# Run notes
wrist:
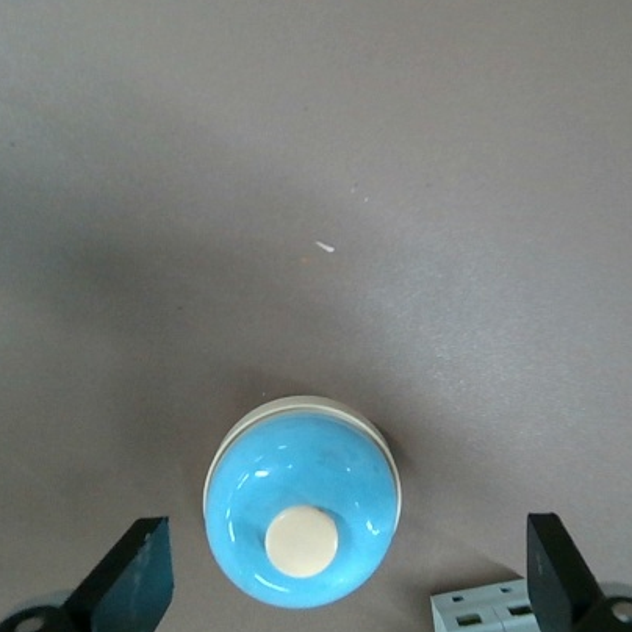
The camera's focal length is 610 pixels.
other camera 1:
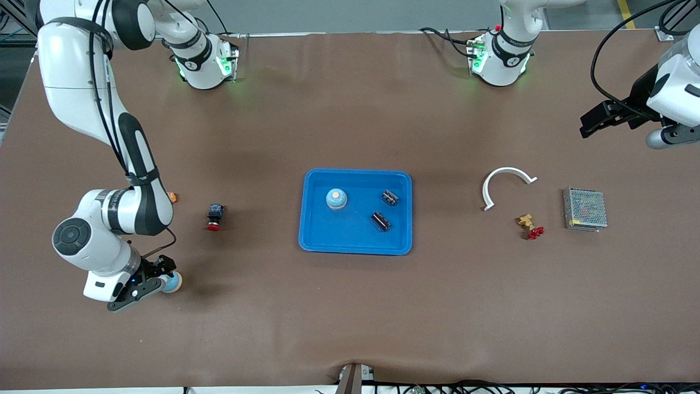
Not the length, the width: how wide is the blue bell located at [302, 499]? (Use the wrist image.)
0.060 metres.
